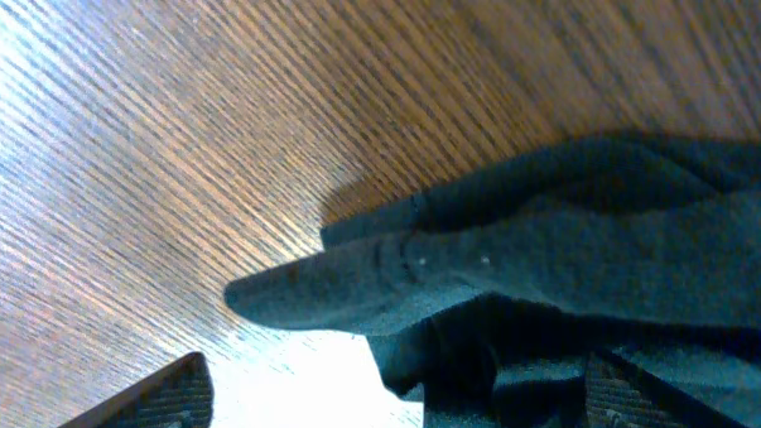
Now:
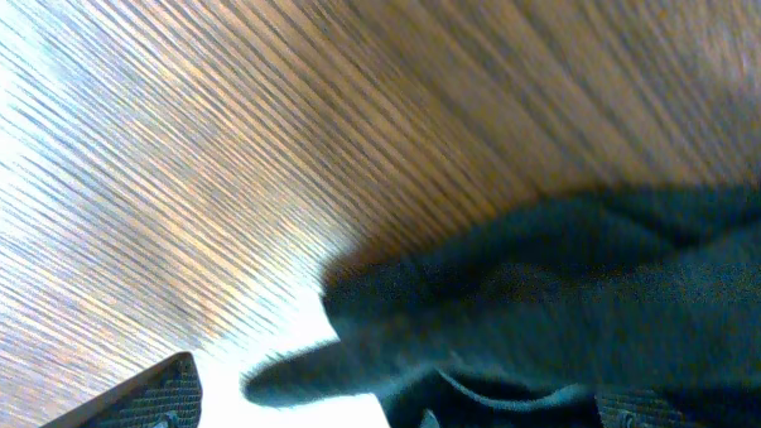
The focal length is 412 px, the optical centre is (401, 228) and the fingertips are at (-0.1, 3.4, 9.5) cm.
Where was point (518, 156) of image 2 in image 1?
[547, 95]
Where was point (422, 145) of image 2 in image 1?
[444, 76]
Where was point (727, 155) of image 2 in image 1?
out of view
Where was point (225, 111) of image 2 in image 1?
[231, 23]
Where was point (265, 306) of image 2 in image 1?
[265, 251]
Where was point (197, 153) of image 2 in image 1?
[197, 68]
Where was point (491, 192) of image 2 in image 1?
[514, 134]
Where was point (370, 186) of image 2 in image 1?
[383, 119]
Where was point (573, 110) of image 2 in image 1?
[612, 44]
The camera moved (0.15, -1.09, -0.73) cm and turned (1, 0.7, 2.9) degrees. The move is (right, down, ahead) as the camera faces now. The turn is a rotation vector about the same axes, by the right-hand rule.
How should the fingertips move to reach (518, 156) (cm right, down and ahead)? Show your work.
In image 1: (547, 95)
Lens distortion: small
Corrected for the turn = (547, 95) rotated by (-1, -0.7, -2.9) degrees = (534, 96)
Shift in y = 96 - 156 = -60 px
Pixels from centre = 96 - 228 = -132 px
Depth = (focal length · move down - pixels from centre · move ahead) / shift = (412 · (-1.09) - (-132) · (-0.73)) / (-60) = (-449.08 - 96.36) / (-60) = -545.44 / (-60) = 9.1 cm
Right of the camera = (x - centre x) · depth / focal length = (518 - 401) · 9.1 / 412 = 2.6 cm
Down from the camera = (y - centre y) · depth / focal length = (156 - 228) · 9.1 / 412 = -1.6 cm
Offset = (right, down, depth) - fingertips = (2.6, -1.6, 9.1) - (-0.1, 3.4, 9.5) = (2.7, -5.0, -0.4) cm
If I closed now, would that point be between the fingertips? no
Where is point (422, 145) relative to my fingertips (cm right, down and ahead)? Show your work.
In image 1: (444, 76)
Lens distortion: small
Corrected for the turn = (444, 76) rotated by (-1, -0.7, -2.9) degrees = (431, 82)
Shift in y = 82 - 145 = -63 px
Pixels from centre = 82 - 228 = -146 px
Depth = (focal length · move down - pixels from centre · move ahead) / shift = (412 · (-1.09) - (-146) · (-0.73)) / (-63) = (-449.08 - 106.58) / (-63) = -555.66 / (-63) = 8.8 cm
Right of the camera = (x - centre x) · depth / focal length = (422 - 401) · 8.8 / 412 = 0.4 cm
Down from the camera = (y - centre y) · depth / focal length = (145 - 228) · 8.8 / 412 = -1.8 cm
Offset = (right, down, depth) - fingertips = (0.4, -1.8, 8.8) - (-0.1, 3.4, 9.5) = (0.5, -5.2, -0.7) cm
If I closed now, would that point be between the fingertips? no
